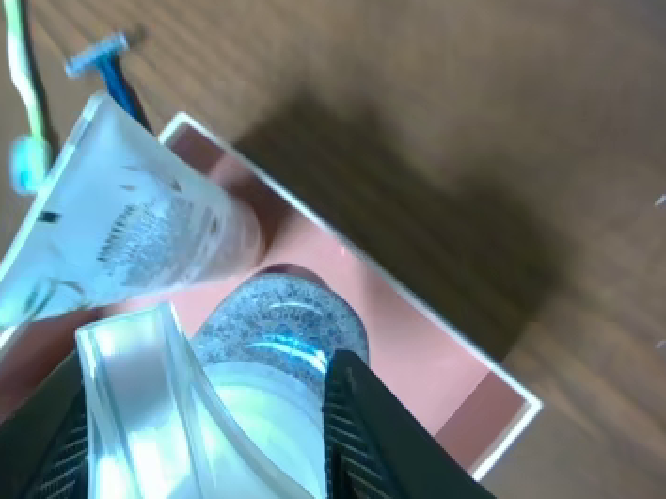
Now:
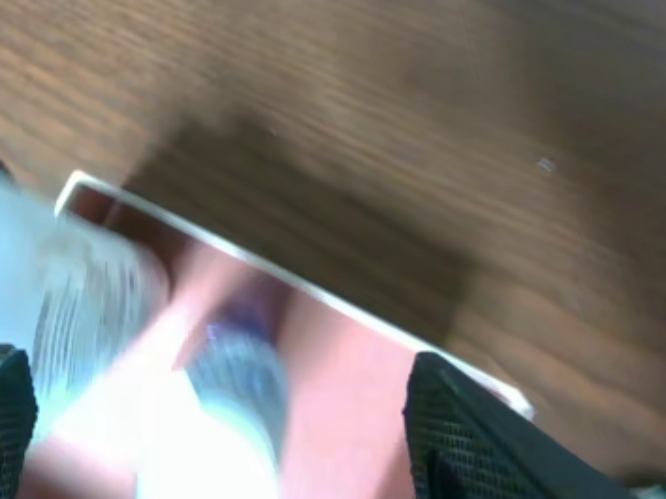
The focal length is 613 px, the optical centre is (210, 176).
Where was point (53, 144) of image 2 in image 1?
[184, 95]
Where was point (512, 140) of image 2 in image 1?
[629, 169]
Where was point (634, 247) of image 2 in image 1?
out of view
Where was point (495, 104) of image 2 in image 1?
[618, 129]
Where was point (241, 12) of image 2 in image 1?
[373, 3]
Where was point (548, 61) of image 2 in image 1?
out of view
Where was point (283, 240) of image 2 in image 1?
[367, 218]
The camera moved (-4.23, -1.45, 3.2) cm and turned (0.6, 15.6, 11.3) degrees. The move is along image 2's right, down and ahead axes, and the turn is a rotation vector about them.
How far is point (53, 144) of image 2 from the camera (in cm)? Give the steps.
In image 1: (184, 95)
Lens distortion: small
Corrected for the turn = (184, 95) rotated by (-0.6, -15.6, -11.3) degrees = (-4, 121)
Parallax in x = -4 - 53 = -57 px
Pixels from centre = -4 - 210 = -214 px
Depth = (focal length · move right - pixels from centre · move ahead) / parallax = (613 · (-4.23) - (-214) · 3.2) / (-57) = (-2592.99 - (-684.8)) / (-57) = -1908.19 / (-57) = 33.5 cm
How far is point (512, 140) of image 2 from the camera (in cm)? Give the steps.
In image 1: (629, 169)
Lens distortion: small
Corrected for the turn = (629, 169) rotated by (-0.6, -15.6, -11.3) degrees = (412, 120)
Parallax in x = 412 - 512 = -100 px
Pixels from centre = 412 - 210 = 202 px
Depth = (focal length · move right - pixels from centre · move ahead) / parallax = (613 · (-4.23) - 202 · 3.2) / (-100) = (-2592.99 - 646.4) / (-100) = -3239.39 / (-100) = 32.4 cm
